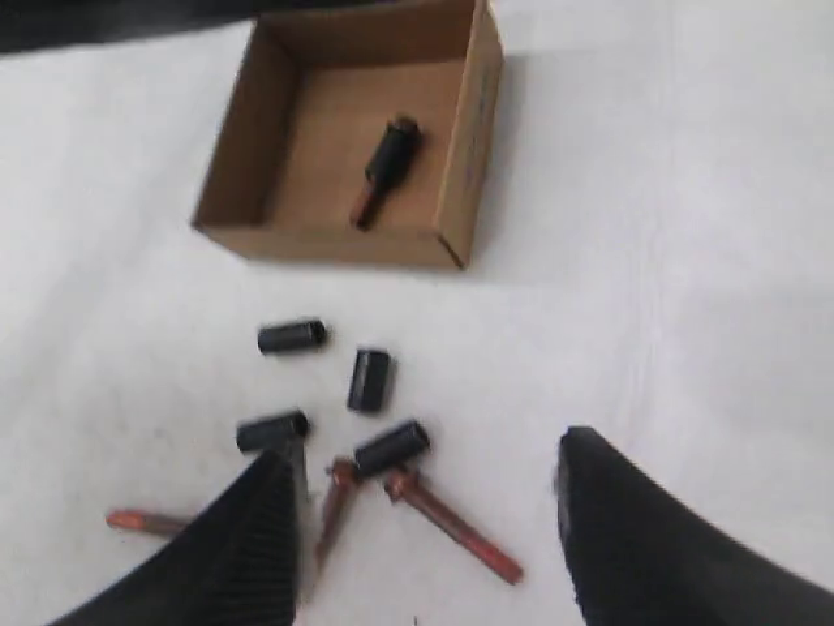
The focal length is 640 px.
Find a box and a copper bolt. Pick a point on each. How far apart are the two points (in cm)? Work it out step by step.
Box: pixel (326, 77), depth ~ 38.8 cm
Copper bolt: pixel (404, 485), depth ~ 29.2 cm
Gap in the image plane ~ 22.2 cm
Depth gap = 38.8 - 29.2 = 9.6 cm
Straight-line distance = sqrt(gap in the image plane**2 + depth gap**2) = sqrt(22.2**2 + 9.6**2) = 24.2 cm
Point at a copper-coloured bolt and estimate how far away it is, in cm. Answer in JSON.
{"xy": [146, 522], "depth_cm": 33.4}
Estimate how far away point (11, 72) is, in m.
0.490
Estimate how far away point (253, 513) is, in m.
0.089
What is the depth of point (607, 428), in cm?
28.3
